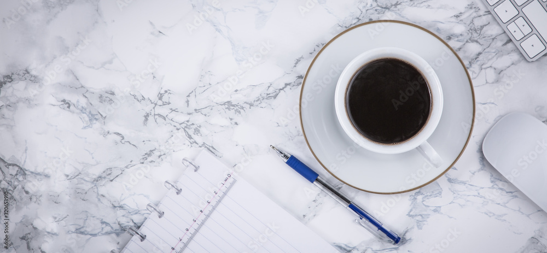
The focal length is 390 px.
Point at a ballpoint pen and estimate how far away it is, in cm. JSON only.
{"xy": [339, 198], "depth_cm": 36.3}
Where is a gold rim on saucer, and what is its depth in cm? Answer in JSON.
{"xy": [440, 40], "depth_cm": 32.2}
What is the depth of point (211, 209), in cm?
36.9
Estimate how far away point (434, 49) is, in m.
0.33
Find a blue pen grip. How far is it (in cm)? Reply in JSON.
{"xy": [302, 169], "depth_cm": 36.1}
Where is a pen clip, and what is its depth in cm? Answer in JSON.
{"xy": [374, 230], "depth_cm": 36.8}
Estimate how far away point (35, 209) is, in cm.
38.9
